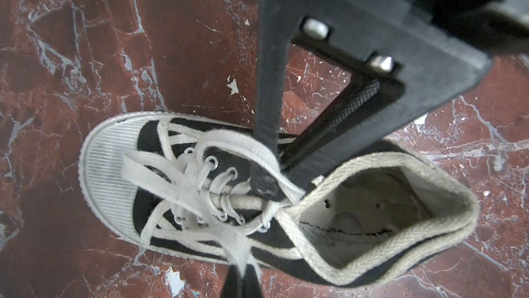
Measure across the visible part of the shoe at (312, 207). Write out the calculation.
Real size: about 22.3 cm
Opposite edges: (79, 177), (474, 229)
Size in the image = sqrt((474 - 79)^2 + (229 - 177)^2) = 398 px
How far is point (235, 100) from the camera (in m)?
0.19
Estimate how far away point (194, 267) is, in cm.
18.6
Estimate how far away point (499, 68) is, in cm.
18.4
